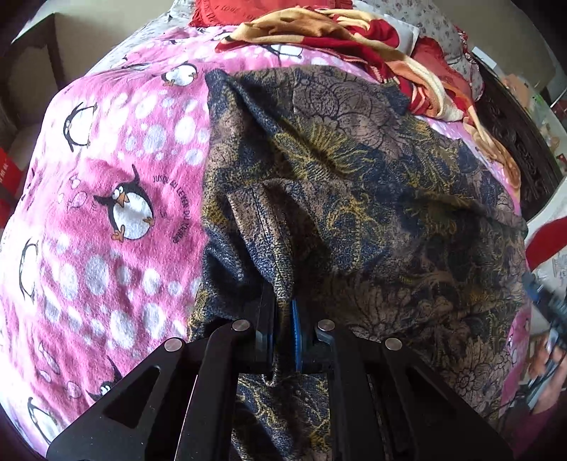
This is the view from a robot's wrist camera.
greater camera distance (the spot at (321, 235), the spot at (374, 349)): The spot at (321, 235).
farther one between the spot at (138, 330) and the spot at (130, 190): The spot at (130, 190).
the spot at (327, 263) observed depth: 0.132 metres.
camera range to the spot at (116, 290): 0.101 metres.
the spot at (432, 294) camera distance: 0.145 metres.
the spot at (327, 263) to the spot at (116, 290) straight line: 0.133 metres.
